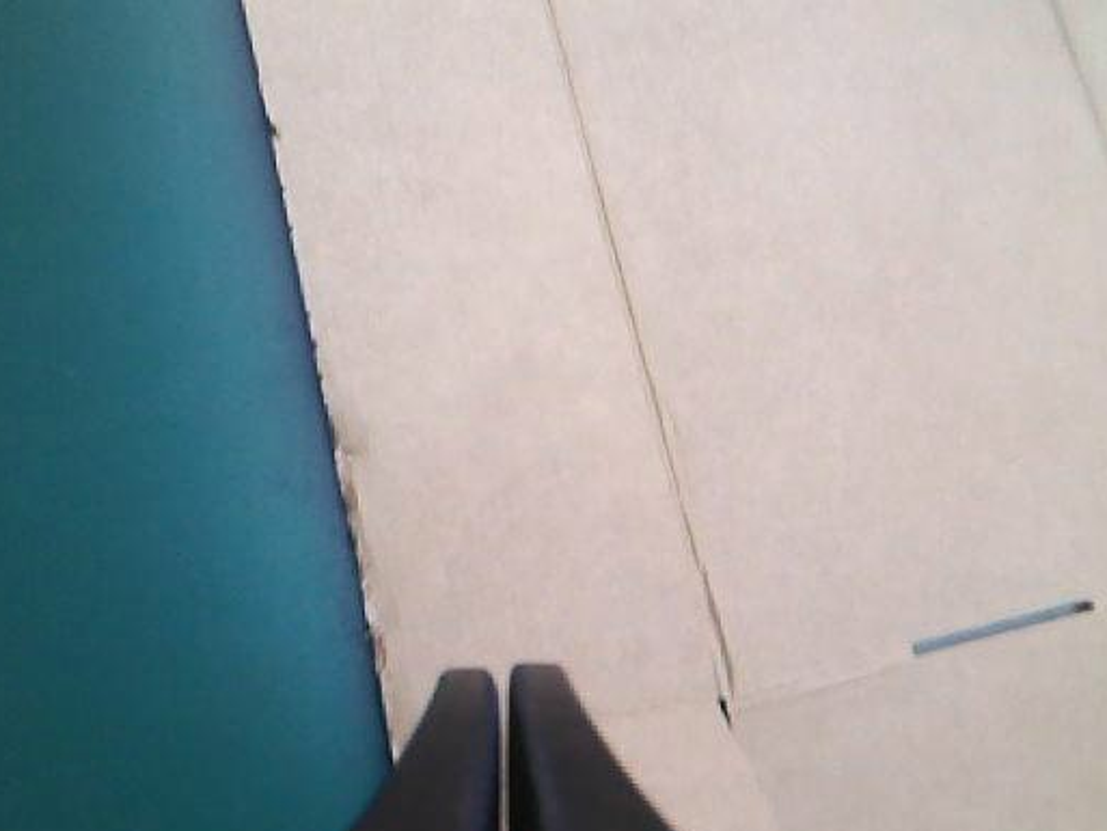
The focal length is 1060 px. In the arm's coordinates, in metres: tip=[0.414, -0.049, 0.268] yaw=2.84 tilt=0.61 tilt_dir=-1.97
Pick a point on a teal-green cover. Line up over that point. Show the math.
Teal-green cover: at (100, 728)
Spot straight below the gripper: (459, 734)
Gap right in the picture ~ -0.100 m
Gap up in the picture ~ 0.005 m
Picture right, in the arm's axes = (cos(yaw), sin(yaw)) = (cos(2.84), sin(2.84)) = (-0.955, 0.297)
Picture up, in the arm's axes = (-sin(yaw), cos(yaw)) = (-0.297, -0.955)
Move = gap right * picture right + gap up * picture up = -0.100 * (-0.955, 0.297) + 0.005 * (-0.297, -0.955) = (0.094, -0.034) m
New position = tip + move = (0.414, -0.049) + (0.094, -0.034) = (0.508, -0.083) m
Length of the move = sqrt(0.094**2 + (-0.034)**2) = 0.100 m
Lined up to begin with (within 0.02 m)? 0.100 >= 0.02, so no
